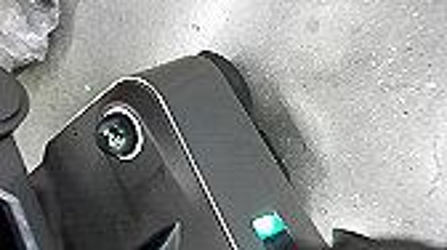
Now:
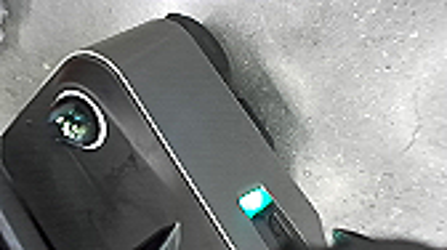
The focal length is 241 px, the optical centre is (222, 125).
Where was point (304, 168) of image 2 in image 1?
[320, 206]
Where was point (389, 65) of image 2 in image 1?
[407, 111]
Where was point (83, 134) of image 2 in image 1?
[123, 145]
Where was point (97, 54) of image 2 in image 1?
[143, 80]
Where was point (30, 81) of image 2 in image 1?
[70, 99]
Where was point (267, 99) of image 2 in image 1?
[286, 134]
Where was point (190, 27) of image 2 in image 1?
[219, 64]
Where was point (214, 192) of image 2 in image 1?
[230, 211]
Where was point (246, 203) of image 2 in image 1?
[259, 226]
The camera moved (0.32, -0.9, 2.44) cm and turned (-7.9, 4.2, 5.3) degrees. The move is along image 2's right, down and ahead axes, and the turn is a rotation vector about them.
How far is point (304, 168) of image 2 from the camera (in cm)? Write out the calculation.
Match in image 1: (320, 206)
Lens distortion: small
Corrected for the turn = (320, 206) rotated by (7.9, -4.2, -5.3) degrees = (302, 161)
Disparity in y = 161 - 168 = -7 px, too small to triangulate
Depth by eye ≈ 45.7 cm
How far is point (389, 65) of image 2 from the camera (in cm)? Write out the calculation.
Match in image 1: (407, 111)
Lens distortion: small
Corrected for the turn = (407, 111) rotated by (7.9, -4.2, -5.3) degrees = (381, 63)
Disparity in x = 381 - 389 = -8 px, too small to triangulate
Depth by eye ≈ 35.8 cm
